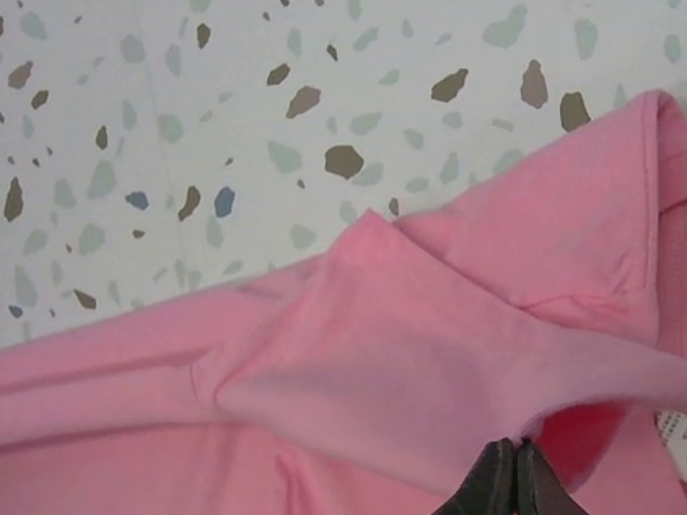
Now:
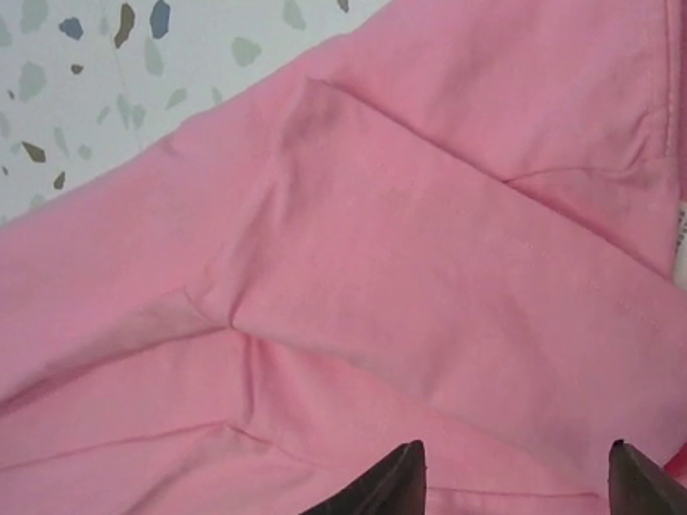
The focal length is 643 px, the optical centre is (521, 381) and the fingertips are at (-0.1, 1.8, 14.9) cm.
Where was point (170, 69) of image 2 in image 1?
[229, 243]
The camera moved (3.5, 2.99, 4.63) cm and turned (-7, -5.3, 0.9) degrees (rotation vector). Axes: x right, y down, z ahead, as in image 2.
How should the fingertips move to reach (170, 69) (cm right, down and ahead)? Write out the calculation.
In image 1: (229, 243)
Lens distortion: small
Corrected for the turn = (229, 243) rotated by (7, 5.3, -0.9) degrees = (287, 169)
Disparity in x = 287 - 170 = 117 px
Pixels from centre = 287 - 521 = -234 px
Depth = (focal length × move right - pixels from centre × move ahead) / disparity = (643 × 3.5 - (-234) × 4.63) / 117 = (2250.5 - (-1083.42)) / 117 = 3333.92 / 117 = 28.5 cm
Right of the camera ≈ -15.8 cm
Down from the camera ≈ -14.1 cm
From the fingertips = (right, down, depth) - fingertips = (-15.8, -14.1, 28.5) - (-0.1, 1.8, 14.9) = (-15.7, -15.9, 13.6) cm
If I closed now, would that point be between the fingertips? no
